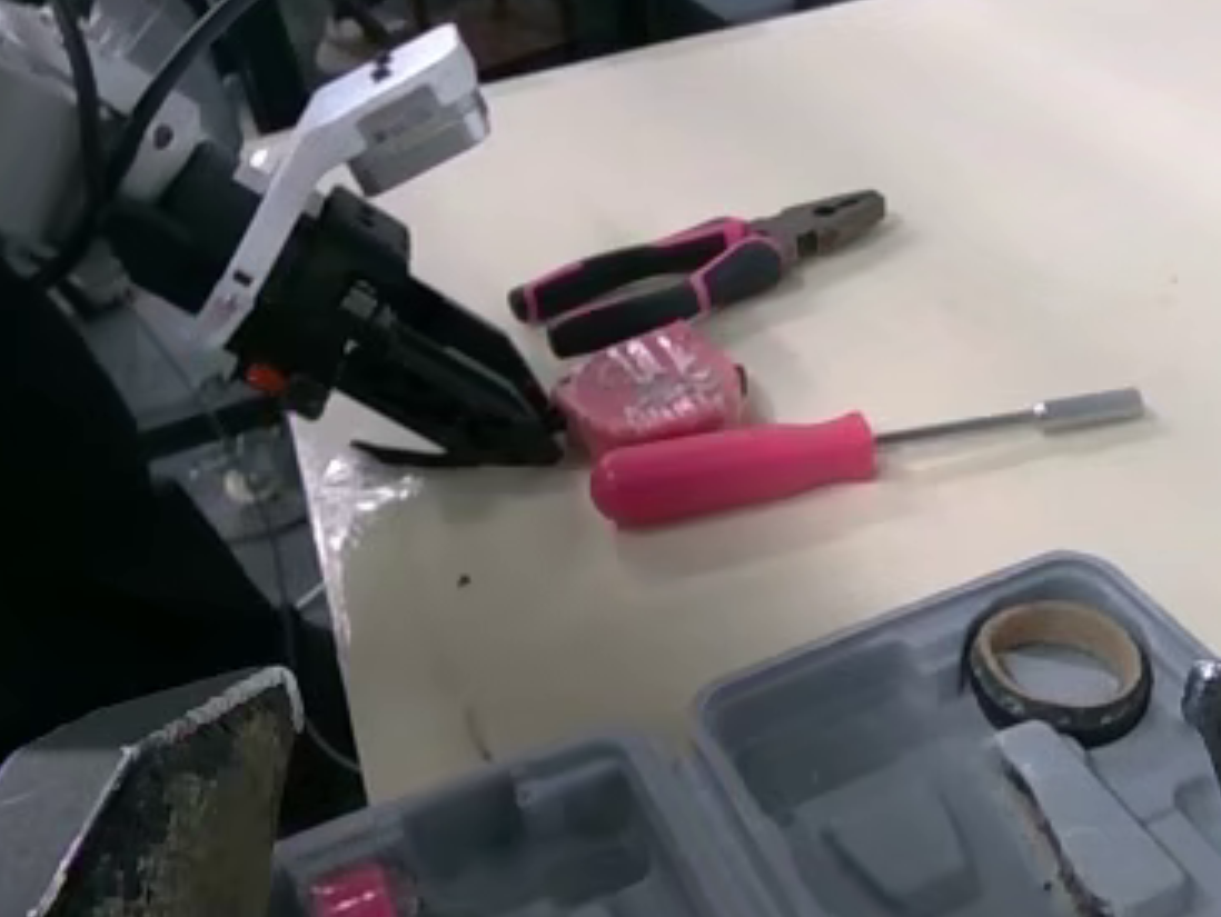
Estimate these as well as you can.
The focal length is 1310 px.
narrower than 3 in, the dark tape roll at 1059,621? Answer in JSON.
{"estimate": true}
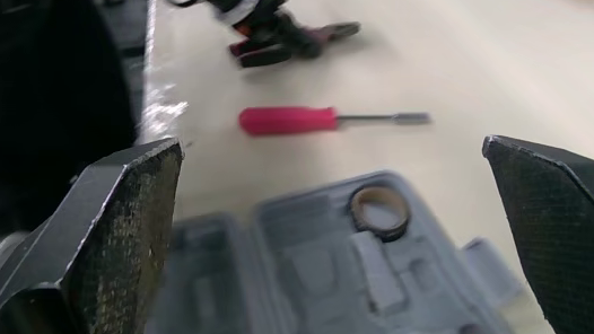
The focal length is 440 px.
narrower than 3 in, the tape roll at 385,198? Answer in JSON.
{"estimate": true}
